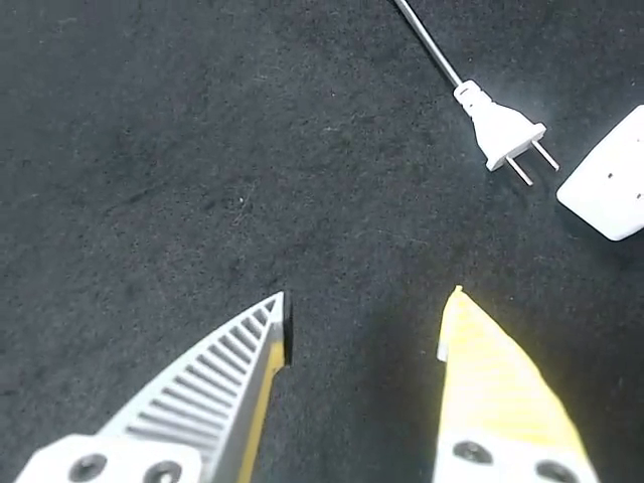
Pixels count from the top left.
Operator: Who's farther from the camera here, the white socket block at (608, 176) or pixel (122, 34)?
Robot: Pixel (122, 34).
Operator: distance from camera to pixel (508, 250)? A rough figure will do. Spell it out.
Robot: Seven inches.
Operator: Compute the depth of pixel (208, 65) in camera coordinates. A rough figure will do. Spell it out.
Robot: Eight inches.
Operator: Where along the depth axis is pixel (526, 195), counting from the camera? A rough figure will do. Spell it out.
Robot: Seven inches.
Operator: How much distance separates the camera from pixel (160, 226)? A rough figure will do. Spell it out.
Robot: Eight inches.
